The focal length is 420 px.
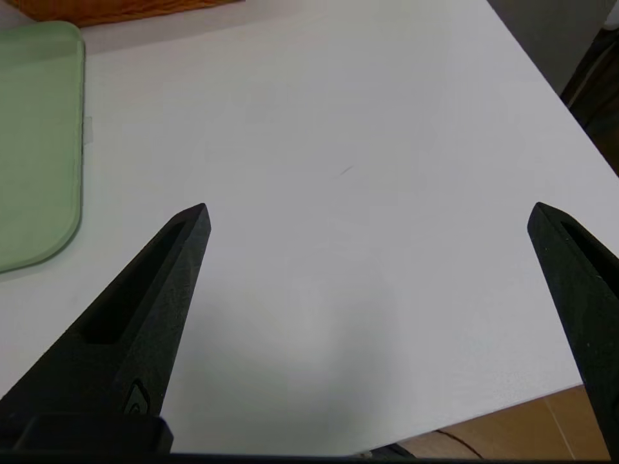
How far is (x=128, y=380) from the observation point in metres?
0.07

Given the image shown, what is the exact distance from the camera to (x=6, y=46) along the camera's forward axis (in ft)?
1.35

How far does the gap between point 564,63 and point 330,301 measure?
842 millimetres

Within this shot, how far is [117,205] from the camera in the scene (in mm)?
319

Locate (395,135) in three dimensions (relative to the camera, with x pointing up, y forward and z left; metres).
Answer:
(0.078, 0.335, -0.070)

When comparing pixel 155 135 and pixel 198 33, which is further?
pixel 198 33

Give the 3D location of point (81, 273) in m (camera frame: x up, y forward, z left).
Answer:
(-0.028, 0.293, 0.155)

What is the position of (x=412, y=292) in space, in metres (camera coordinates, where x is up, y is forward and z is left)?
(-0.040, 0.271, -0.068)

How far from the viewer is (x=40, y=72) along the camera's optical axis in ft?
1.28

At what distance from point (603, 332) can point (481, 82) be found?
331 mm

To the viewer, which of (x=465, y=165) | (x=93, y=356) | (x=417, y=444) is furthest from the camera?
(x=465, y=165)

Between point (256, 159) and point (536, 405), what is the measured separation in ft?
0.83

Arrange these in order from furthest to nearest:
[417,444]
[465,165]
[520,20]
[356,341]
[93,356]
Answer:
[520,20]
[465,165]
[356,341]
[417,444]
[93,356]

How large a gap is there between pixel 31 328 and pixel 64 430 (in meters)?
0.27

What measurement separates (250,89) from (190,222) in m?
0.29

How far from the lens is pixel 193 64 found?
388 mm

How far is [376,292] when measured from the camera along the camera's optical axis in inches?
10.73

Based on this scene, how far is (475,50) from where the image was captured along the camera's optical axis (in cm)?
37.8

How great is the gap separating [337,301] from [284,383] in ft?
0.20

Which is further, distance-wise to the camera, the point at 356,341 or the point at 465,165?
the point at 465,165

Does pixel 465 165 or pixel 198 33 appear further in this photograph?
pixel 198 33

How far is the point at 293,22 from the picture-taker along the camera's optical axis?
16.14 inches

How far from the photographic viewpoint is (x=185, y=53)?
1.301 feet
